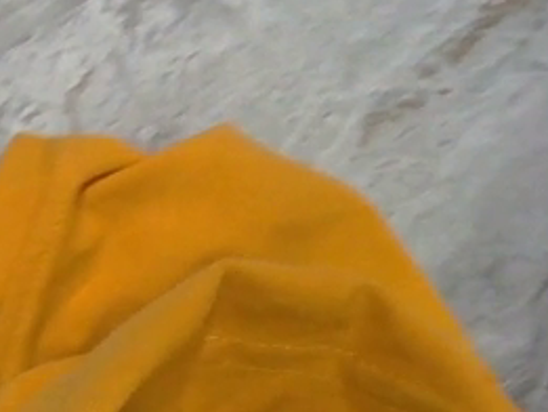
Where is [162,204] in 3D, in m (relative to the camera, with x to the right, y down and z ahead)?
(-0.030, 0.000, 0.221)

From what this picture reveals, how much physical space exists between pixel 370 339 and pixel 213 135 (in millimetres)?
88

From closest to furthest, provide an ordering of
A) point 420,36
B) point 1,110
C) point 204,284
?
point 204,284, point 1,110, point 420,36

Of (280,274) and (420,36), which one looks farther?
(420,36)

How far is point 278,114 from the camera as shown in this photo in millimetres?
274

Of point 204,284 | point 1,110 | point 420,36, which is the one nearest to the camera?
point 204,284

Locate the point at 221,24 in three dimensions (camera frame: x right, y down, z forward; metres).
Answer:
(-0.018, -0.058, 0.270)

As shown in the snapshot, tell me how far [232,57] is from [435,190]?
0.09m

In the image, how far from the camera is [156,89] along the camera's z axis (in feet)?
0.83

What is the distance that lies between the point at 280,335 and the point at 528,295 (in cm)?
16.5

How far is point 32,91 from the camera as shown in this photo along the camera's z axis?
23.2 centimetres

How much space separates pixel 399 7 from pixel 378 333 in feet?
0.57

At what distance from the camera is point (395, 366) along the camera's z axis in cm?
16.4

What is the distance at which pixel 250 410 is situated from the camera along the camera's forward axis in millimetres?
180

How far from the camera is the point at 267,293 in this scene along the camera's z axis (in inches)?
6.71

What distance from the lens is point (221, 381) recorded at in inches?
7.02

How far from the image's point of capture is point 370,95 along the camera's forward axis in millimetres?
295

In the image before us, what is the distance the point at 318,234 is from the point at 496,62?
0.419 feet

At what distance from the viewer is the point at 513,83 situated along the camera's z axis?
331 mm

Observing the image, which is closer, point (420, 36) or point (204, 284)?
point (204, 284)

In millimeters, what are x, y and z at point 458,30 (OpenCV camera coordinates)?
(67, -64, 323)

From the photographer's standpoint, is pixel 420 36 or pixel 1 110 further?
pixel 420 36

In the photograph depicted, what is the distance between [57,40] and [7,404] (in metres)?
0.11
